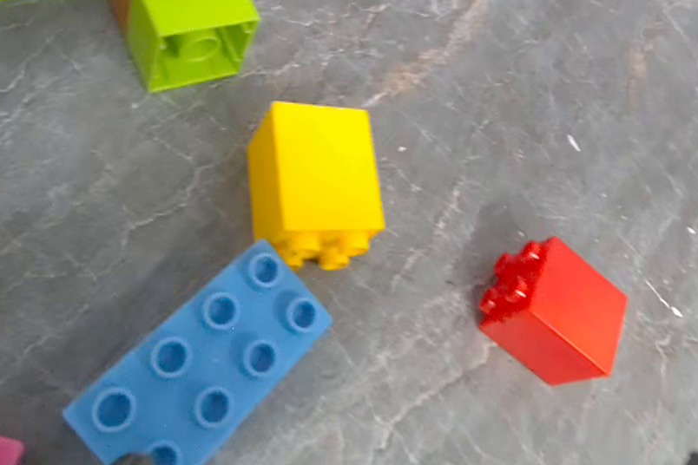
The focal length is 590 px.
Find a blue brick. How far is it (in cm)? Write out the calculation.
Location: (183, 389)
Edges: (160, 325), (245, 417)
Span in the image = √((245 - 160)² + (417 - 325)²) = 125 px
Actual span ≈ 3.2 cm
Distance = focal length · actual span / span in the image = 590 · 3.2 / 125 = 15.1 cm
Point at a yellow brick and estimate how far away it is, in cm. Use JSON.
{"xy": [316, 200], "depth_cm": 17.5}
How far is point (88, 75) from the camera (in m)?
0.185
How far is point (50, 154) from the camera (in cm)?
17.2
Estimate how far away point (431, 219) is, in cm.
23.1
